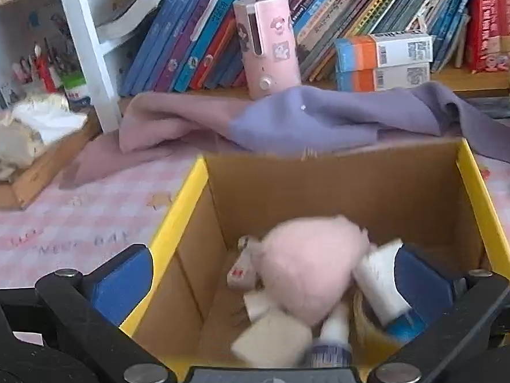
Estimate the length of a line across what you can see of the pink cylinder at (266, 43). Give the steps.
Real size ≈ 8.3 cm
Endpoints: (240, 48), (295, 39)
Apparent size = sqrt((295 - 240)^2 + (48 - 39)^2) = 56 px
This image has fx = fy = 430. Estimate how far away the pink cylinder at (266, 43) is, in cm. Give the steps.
Distance from the camera = focal length * real size / apparent size = 430 * 8.3 / 56 = 63.7 cm
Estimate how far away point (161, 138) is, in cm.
62.6
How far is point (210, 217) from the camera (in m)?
0.40
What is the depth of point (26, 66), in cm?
91.2
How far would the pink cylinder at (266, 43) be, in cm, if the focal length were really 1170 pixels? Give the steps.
Distance from the camera = focal length * real size / apparent size = 1170 * 8.3 / 56 = 173.4 cm
